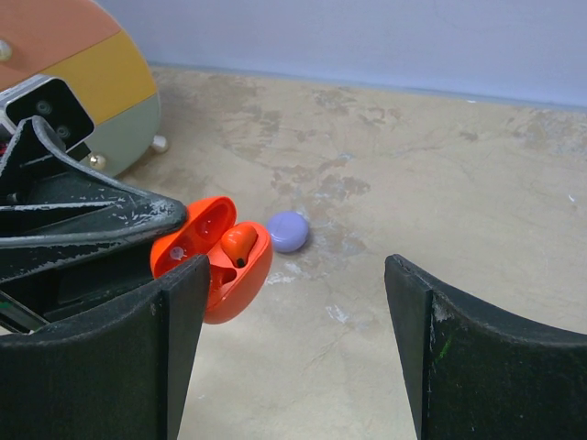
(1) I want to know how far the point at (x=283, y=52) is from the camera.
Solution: Roughly 22.9 inches from the viewpoint.
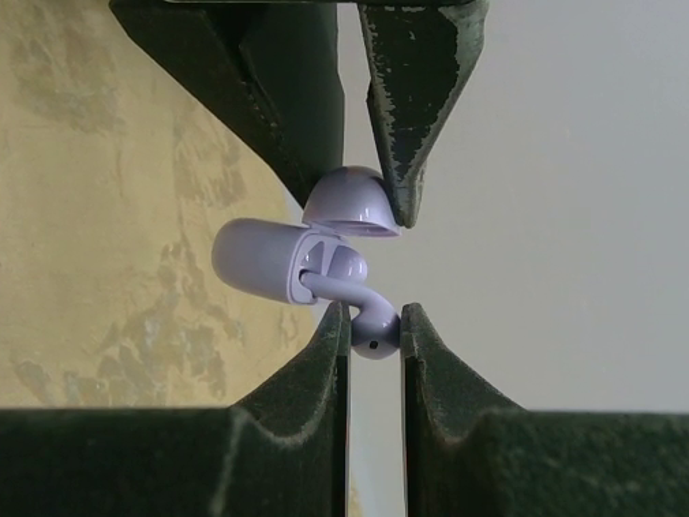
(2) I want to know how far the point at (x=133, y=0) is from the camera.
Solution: Roughly 4.1 inches from the viewpoint.
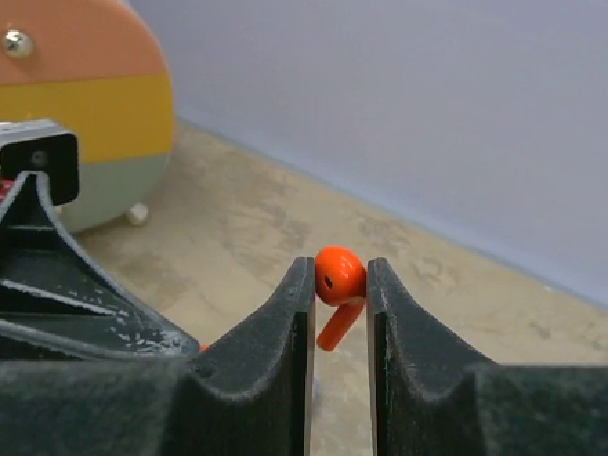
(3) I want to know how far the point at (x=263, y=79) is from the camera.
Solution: Roughly 26.9 inches from the viewpoint.
